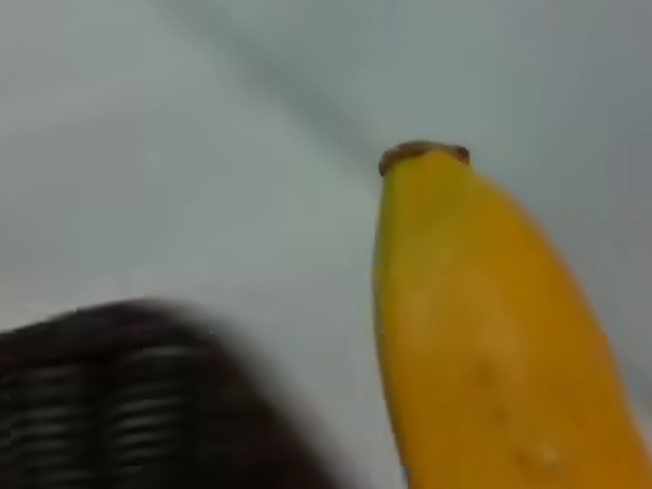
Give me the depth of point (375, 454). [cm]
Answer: 59.9 centimetres
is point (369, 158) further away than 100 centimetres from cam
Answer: no
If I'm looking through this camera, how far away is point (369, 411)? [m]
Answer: 0.618 metres
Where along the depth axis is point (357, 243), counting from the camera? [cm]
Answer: 71.0 centimetres
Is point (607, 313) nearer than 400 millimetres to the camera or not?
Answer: no
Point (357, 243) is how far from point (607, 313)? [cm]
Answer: 15.2 centimetres
